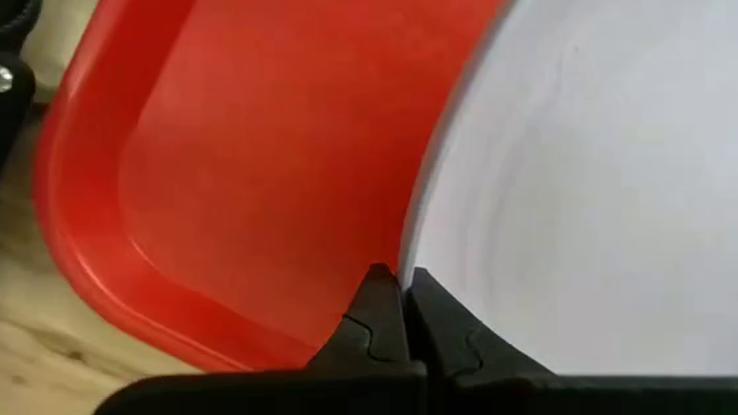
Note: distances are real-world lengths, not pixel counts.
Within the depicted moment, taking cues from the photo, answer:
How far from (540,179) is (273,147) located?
0.361 feet

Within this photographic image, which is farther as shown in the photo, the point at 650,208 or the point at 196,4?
the point at 196,4

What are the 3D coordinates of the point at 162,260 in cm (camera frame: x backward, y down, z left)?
(-18.7, 2.3, 9.1)

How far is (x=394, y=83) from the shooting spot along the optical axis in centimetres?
18.3

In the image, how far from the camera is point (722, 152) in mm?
133

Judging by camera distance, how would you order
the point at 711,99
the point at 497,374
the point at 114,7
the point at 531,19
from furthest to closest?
the point at 114,7, the point at 711,99, the point at 531,19, the point at 497,374

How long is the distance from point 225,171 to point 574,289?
0.144 metres

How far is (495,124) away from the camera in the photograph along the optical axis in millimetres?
112

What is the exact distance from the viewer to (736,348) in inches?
6.36

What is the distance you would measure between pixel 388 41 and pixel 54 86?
14.2cm

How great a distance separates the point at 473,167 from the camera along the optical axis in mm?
113

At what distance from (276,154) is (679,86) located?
5.69 inches

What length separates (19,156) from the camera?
18.2cm

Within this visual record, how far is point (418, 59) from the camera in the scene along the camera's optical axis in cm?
18.2

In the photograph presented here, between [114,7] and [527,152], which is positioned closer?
[527,152]

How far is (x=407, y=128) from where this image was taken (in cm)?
18.5

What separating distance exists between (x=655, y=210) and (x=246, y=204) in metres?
0.155

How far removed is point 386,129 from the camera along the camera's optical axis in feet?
0.607

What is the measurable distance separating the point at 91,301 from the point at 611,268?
0.638ft

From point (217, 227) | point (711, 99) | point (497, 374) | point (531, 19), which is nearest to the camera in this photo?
point (497, 374)

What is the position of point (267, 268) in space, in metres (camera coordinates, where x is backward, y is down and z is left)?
(-0.189, 0.027, 0.045)

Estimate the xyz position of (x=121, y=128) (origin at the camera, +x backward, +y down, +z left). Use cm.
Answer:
(-17.6, -3.3, 10.2)
